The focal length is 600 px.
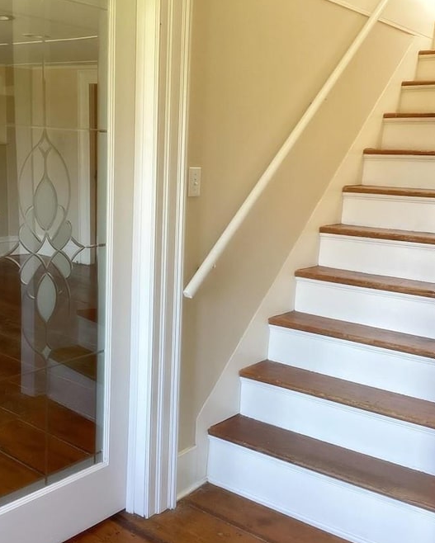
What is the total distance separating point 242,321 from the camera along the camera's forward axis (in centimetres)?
255

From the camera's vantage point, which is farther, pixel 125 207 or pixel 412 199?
pixel 412 199

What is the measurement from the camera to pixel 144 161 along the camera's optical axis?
6.56 ft

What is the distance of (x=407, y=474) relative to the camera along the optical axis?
2.14m

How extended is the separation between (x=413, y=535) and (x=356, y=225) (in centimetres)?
152

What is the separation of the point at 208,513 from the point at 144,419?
45cm

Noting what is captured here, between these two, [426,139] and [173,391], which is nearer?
[173,391]

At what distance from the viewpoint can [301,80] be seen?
2.59m

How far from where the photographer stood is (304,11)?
98.7 inches

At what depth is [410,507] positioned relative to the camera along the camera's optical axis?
1980 mm

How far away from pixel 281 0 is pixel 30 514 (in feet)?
6.90

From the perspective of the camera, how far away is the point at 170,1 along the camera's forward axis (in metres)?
1.91

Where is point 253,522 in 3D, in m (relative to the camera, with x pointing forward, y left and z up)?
(2.21, -0.13, -0.92)

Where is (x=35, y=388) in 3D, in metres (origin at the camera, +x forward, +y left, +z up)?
(1.91, 0.58, -0.37)

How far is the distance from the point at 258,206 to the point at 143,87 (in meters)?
0.75

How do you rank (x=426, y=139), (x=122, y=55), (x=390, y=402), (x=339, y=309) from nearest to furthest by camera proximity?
1. (x=122, y=55)
2. (x=390, y=402)
3. (x=339, y=309)
4. (x=426, y=139)

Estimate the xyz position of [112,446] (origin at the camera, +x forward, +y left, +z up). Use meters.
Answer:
(2.17, 0.38, -0.64)

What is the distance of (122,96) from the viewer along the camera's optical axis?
1939 millimetres

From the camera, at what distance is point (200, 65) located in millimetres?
2097

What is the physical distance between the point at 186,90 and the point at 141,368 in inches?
38.8

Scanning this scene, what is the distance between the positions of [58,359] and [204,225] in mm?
725

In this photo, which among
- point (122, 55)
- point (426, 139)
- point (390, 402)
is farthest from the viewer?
point (426, 139)

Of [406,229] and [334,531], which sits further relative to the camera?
[406,229]
